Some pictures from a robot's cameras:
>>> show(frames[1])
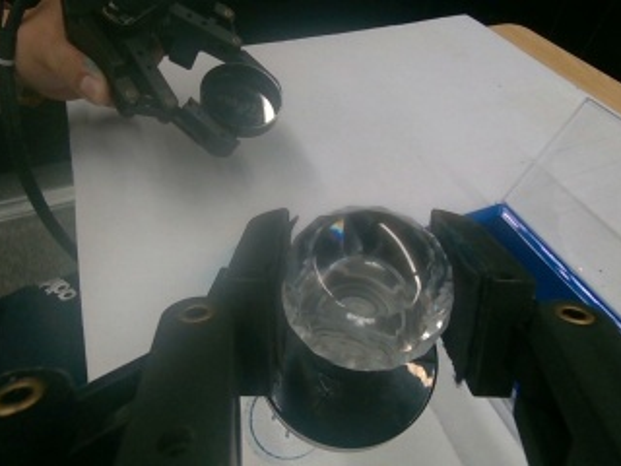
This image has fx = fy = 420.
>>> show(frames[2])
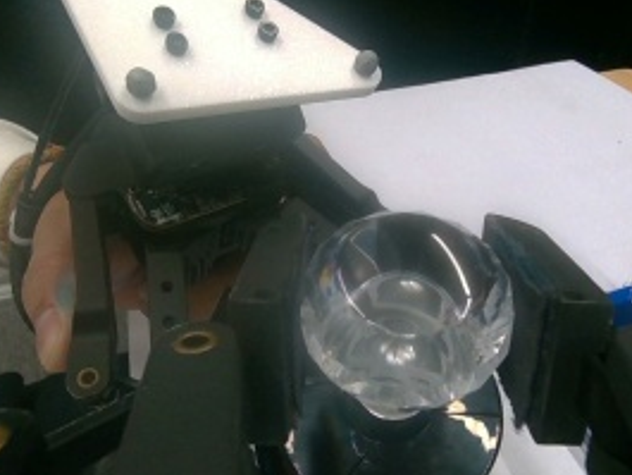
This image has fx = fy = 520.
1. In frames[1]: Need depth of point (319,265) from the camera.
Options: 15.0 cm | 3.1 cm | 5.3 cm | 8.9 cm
8.9 cm
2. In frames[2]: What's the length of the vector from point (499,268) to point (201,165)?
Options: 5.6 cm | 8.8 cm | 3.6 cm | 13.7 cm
8.8 cm
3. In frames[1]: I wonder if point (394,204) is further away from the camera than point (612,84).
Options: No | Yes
No
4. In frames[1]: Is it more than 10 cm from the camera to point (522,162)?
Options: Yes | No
Yes
